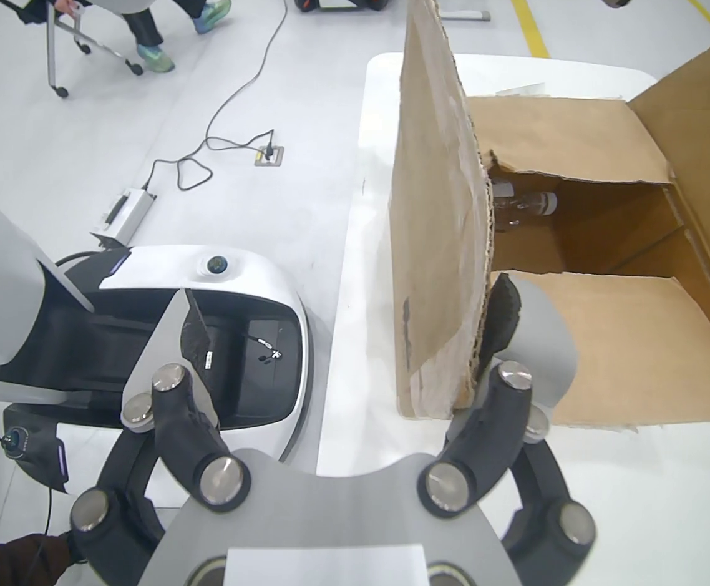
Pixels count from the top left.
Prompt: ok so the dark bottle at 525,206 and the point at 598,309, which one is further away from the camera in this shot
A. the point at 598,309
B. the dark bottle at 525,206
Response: B. the dark bottle at 525,206

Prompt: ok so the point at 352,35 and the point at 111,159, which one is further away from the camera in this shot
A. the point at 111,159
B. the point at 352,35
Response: B. the point at 352,35

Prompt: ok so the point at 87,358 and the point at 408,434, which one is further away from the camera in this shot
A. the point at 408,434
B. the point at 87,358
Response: B. the point at 87,358

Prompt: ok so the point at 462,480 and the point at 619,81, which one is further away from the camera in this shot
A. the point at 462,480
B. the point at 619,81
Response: B. the point at 619,81

